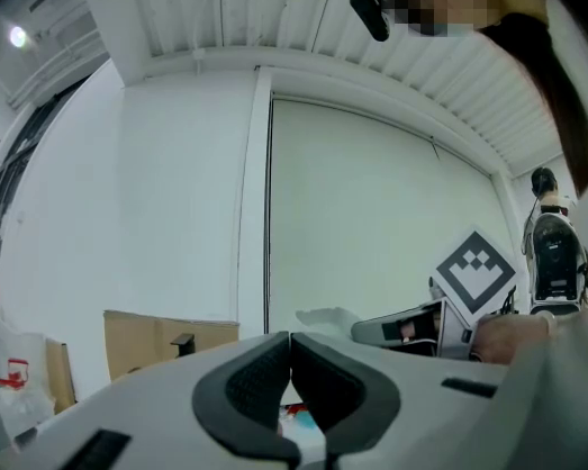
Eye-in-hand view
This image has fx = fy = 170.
Point to any cardboard, then give the depth in centimetres. Answer: (146, 343), 44cm
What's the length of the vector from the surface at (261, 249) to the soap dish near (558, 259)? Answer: This photo doesn't show any soap dish.
Which object lies further away from the lens, the surface at (279, 247) or the surface at (163, 324)? Answer: The surface at (279, 247), it's more distant.
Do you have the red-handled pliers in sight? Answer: nope
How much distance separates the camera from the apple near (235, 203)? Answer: I can't spot any apple.
